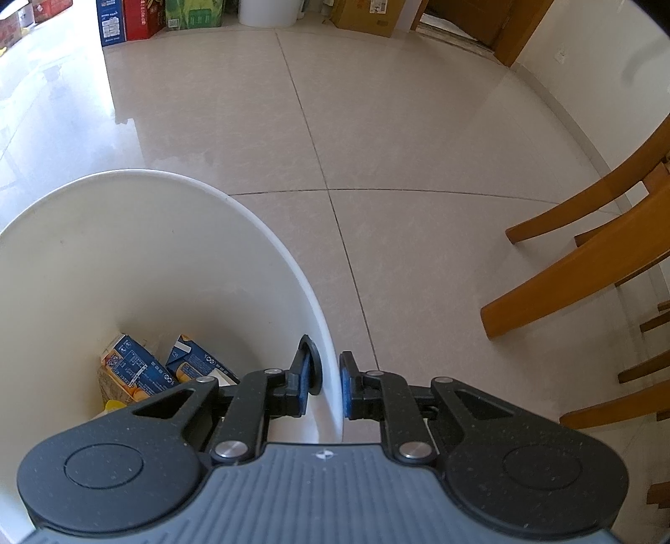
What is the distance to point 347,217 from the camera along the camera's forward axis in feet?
1.444

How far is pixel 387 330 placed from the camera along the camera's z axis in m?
0.390

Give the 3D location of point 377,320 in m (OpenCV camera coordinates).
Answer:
(0.081, 0.073, 0.393)

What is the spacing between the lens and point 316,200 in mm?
438

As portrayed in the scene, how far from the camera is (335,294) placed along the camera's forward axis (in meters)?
0.396

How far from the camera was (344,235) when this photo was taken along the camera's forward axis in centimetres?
42.9

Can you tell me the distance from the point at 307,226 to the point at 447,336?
0.293 metres

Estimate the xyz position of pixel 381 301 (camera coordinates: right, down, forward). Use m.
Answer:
(0.089, 0.045, 0.405)

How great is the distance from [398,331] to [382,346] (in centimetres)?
3.6

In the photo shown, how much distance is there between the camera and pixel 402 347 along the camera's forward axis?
0.384 metres

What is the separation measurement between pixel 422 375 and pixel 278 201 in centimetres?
36.0

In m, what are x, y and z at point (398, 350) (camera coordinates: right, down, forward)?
(0.113, 0.118, 0.381)

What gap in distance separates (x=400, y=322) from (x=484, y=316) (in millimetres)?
182

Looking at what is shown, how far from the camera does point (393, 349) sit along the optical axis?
381 millimetres

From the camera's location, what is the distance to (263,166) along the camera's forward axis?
42.9 centimetres

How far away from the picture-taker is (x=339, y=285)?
40.2 cm
